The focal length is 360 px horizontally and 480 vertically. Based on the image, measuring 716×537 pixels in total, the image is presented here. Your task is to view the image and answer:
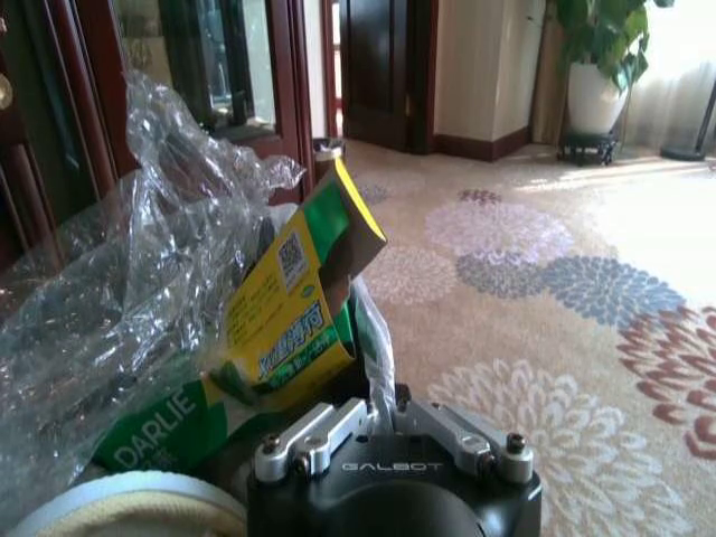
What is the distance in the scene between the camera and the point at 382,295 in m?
1.105

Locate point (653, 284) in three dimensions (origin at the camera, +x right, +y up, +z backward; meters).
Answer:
(0.882, -0.020, -1.080)

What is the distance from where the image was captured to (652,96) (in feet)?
7.532

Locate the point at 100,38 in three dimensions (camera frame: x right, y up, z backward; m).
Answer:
(-0.500, 0.342, -0.692)

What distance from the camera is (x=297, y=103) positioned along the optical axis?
1.011m

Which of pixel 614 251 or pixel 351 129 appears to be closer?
pixel 614 251

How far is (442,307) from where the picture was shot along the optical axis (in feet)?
3.419

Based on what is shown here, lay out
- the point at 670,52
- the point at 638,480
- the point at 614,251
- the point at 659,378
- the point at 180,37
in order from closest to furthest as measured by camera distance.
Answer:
1. the point at 638,480
2. the point at 659,378
3. the point at 180,37
4. the point at 614,251
5. the point at 670,52

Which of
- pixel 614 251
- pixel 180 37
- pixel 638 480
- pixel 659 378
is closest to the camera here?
pixel 638 480

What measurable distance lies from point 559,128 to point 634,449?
2260 mm

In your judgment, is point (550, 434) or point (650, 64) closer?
point (550, 434)

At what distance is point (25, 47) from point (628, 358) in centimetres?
126.3

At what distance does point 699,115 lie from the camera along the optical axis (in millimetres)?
2173

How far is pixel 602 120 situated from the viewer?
6.687 feet

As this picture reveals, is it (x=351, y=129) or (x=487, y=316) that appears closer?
(x=487, y=316)

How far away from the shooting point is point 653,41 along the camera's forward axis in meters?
2.229

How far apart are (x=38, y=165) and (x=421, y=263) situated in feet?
3.283

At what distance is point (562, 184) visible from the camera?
6.106 ft

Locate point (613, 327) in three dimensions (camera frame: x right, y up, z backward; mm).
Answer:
(656, -100, -933)

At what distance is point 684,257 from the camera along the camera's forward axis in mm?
1201

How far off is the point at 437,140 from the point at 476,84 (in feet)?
1.149

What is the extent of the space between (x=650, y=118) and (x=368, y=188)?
6.319 feet

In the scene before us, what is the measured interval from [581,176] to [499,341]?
1.452 metres
